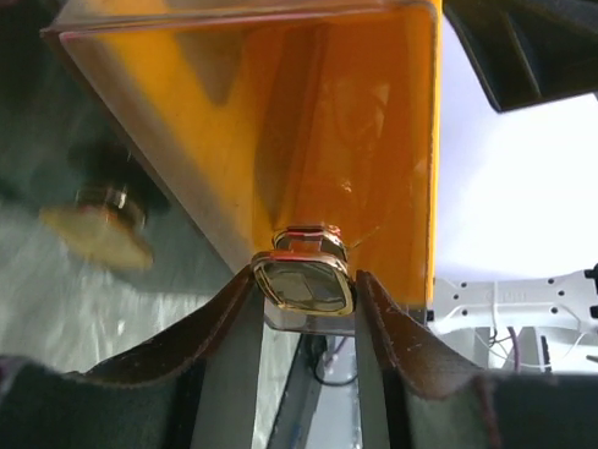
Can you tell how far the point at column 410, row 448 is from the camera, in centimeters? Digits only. 5.1
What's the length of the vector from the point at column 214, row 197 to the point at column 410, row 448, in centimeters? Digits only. 12.2
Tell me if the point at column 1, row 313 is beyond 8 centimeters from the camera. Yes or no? Yes.
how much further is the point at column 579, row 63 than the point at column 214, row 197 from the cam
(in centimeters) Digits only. 4.4
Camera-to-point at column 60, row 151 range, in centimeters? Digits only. 14.5
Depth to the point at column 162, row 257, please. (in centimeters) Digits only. 20.5
